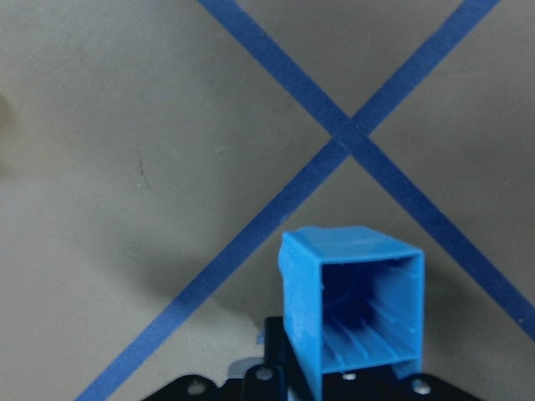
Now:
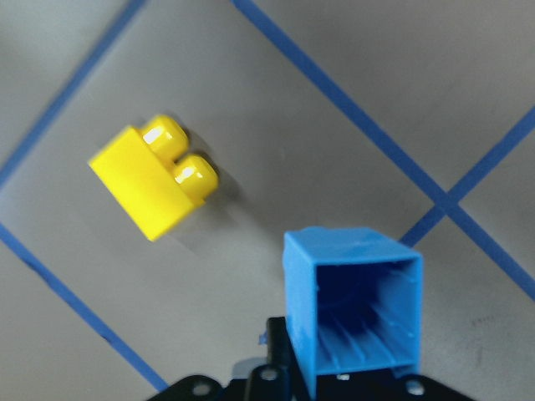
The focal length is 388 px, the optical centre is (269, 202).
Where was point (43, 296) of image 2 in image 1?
out of view
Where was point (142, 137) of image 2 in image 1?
out of view
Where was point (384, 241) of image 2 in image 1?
moved
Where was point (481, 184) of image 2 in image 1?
[406, 104]
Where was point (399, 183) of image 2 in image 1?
[275, 102]
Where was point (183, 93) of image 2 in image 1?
out of view
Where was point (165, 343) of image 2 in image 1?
out of view
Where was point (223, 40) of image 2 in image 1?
out of view
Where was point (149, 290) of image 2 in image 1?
out of view
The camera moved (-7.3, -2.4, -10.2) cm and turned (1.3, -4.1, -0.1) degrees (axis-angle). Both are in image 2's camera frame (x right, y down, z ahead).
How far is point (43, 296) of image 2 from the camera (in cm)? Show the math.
In image 1: out of view, so can't triangulate
Depth by eye ≈ 28.9 cm
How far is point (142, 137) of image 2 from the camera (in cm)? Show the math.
In image 1: out of view, so can't triangulate
Depth by eye ≈ 24.2 cm
